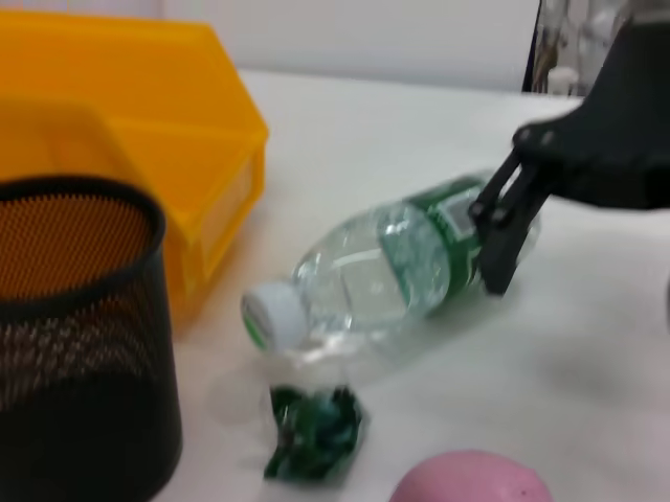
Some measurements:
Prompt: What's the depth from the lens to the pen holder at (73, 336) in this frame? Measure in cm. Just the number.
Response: 19.6

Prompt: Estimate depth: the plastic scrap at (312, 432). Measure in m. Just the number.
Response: 0.245

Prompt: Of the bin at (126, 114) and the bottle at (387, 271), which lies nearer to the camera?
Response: bottle

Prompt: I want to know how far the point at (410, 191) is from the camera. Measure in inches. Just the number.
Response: 18.6

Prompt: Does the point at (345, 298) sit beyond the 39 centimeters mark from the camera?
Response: No

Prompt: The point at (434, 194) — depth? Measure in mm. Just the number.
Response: 342

